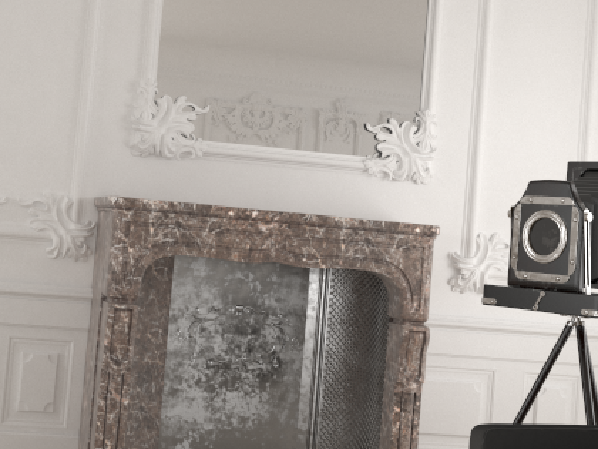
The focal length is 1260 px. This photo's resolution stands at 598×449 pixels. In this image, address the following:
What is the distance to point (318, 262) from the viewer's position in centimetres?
568

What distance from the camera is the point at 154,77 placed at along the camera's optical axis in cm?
591

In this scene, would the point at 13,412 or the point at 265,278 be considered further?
the point at 265,278

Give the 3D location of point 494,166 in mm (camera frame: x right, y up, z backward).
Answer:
(973, 296, -6440)

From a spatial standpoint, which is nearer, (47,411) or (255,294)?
(47,411)

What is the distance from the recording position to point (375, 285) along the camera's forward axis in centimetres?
610

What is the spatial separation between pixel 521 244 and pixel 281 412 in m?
1.94

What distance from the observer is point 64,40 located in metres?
5.78

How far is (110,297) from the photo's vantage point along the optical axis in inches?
213

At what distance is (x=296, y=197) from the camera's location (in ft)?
20.1

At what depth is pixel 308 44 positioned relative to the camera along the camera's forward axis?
6145 millimetres

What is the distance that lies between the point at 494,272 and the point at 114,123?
6.69 ft

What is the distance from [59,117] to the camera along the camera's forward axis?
5778mm

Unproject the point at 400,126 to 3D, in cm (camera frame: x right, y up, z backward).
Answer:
(50, 49, -628)

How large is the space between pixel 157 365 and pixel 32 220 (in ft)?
3.05

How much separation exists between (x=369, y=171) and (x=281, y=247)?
799 mm

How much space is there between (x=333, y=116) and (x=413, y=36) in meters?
0.58

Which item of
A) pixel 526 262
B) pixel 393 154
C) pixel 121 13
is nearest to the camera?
pixel 526 262

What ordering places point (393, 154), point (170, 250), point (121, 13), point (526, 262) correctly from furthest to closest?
point (393, 154) → point (121, 13) → point (170, 250) → point (526, 262)

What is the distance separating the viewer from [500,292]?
15.7ft

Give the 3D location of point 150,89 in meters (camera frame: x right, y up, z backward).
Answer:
(-0.70, 0.64, -5.87)

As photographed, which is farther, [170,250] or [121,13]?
[121,13]

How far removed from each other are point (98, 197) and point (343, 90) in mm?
1346
